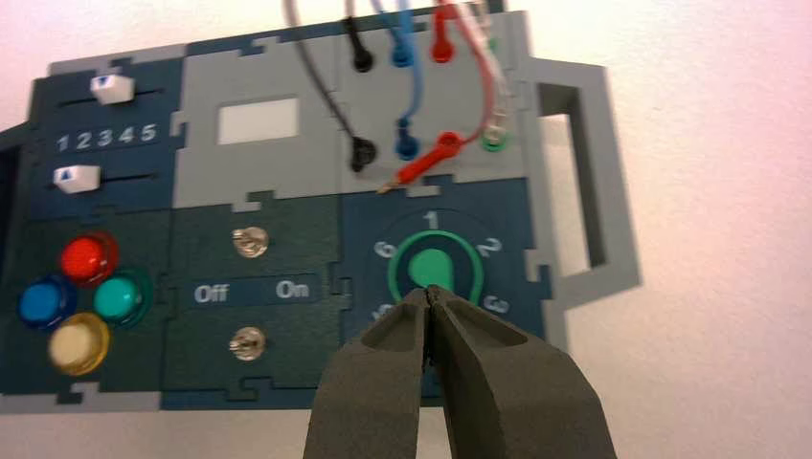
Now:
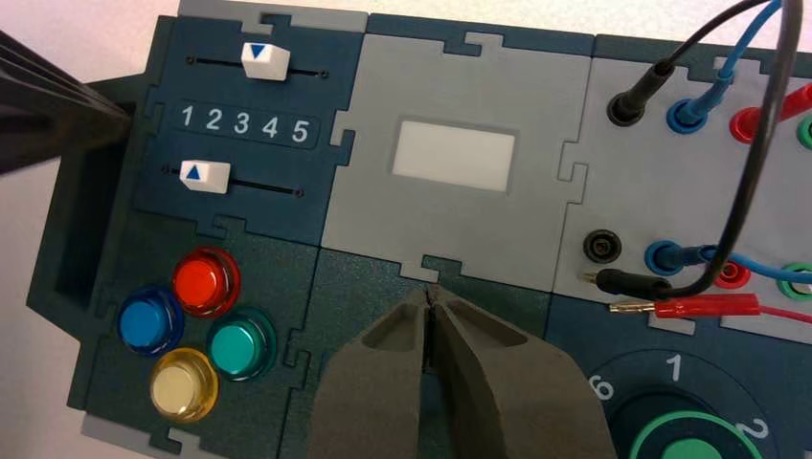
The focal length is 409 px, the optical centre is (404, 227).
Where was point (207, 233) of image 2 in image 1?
[87, 223]
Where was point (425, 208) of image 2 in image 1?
[244, 161]
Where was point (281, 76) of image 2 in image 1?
[128, 97]
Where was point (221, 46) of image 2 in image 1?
[83, 89]
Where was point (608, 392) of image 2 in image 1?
[390, 251]
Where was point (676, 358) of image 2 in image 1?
[430, 213]
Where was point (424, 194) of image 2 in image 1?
[242, 152]
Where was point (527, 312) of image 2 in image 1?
[325, 211]
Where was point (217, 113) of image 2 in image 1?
[86, 135]
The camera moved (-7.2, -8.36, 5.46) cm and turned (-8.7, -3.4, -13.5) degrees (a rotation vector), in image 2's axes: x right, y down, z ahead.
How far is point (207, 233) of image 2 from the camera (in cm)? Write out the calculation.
Same point in image 1: (87, 223)
Lens distortion: small
With the camera's turn undone = (87, 223) rotated by (8.7, 3.4, 13.5) degrees = (133, 92)
Parallax in y = 92 - 233 = -141 px
Pixels from centre = 92 - 227 = -135 px
Depth = (focal length * move down - pixels from centre * move ahead) / parallax = (409 * (-8.36) - (-135) * 5.46) / (-141) = (-3419.24 - (-737.1)) / (-141) = -2682.14 / (-141) = 19.0 cm
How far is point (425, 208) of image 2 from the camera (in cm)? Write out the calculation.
Same point in image 1: (244, 161)
Lens distortion: small
With the camera's turn undone = (244, 161) rotated by (8.7, 3.4, 13.5) degrees = (292, 64)
Parallax in y = 64 - 208 = -144 px
Pixels from centre = 64 - 227 = -163 px
Depth = (focal length * move down - pixels from centre * move ahead) / parallax = (409 * (-8.36) - (-163) * 5.46) / (-144) = (-3419.24 - (-889.98)) / (-144) = -2529.26 / (-144) = 17.6 cm
